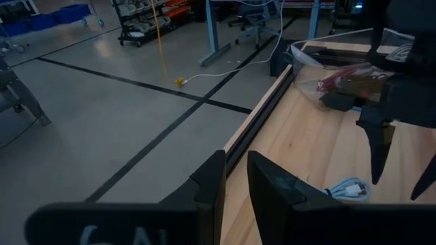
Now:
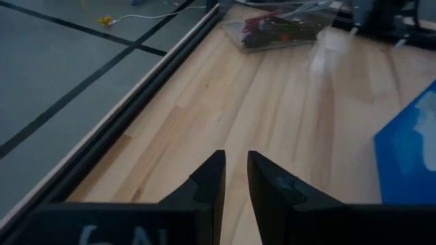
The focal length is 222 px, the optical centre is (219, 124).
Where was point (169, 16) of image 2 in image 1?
[233, 73]
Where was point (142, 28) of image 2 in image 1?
[209, 84]
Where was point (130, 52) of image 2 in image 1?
[199, 106]
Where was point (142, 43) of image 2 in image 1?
[209, 98]
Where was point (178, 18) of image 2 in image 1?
[240, 74]
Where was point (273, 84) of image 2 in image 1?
[359, 141]
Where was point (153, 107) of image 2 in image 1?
[243, 166]
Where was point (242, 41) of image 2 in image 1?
[320, 99]
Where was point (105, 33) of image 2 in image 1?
[178, 91]
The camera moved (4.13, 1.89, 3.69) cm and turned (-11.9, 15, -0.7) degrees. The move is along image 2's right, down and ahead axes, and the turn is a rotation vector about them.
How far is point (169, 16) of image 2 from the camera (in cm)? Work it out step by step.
Match in image 1: (233, 73)
Lens distortion: small
Without the rotation = (233, 73) rotated by (11.9, -15, 0.7) degrees = (174, 19)
Shift in x = 174 − 169 = 5 px, too small to triangulate
Estimated depth ≈ 236.5 cm
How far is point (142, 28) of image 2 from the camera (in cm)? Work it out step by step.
Match in image 1: (209, 84)
Lens distortion: small
Without the rotation = (209, 84) rotated by (11.9, -15, 0.7) degrees = (147, 30)
Shift in x = 147 − 142 = 5 px, too small to triangulate
Estimated depth ≈ 215.4 cm
